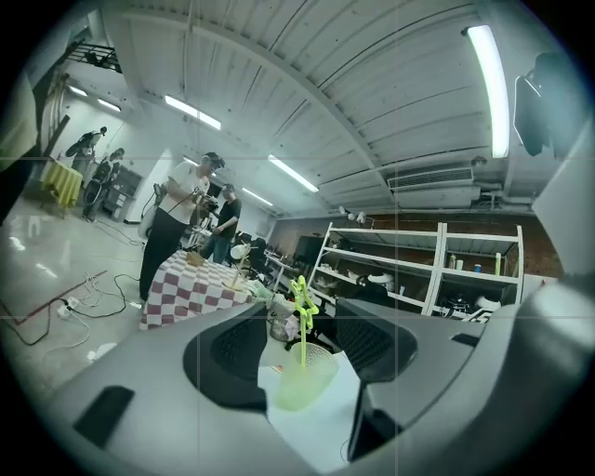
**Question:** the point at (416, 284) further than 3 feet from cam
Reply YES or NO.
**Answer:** YES

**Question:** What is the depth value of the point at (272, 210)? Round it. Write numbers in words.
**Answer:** nineteen feet

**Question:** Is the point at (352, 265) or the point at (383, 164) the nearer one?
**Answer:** the point at (383, 164)

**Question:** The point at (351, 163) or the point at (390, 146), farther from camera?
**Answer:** the point at (351, 163)

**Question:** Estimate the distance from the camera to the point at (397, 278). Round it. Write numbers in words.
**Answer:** seven feet

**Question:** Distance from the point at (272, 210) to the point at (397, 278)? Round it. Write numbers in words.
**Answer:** sixteen feet

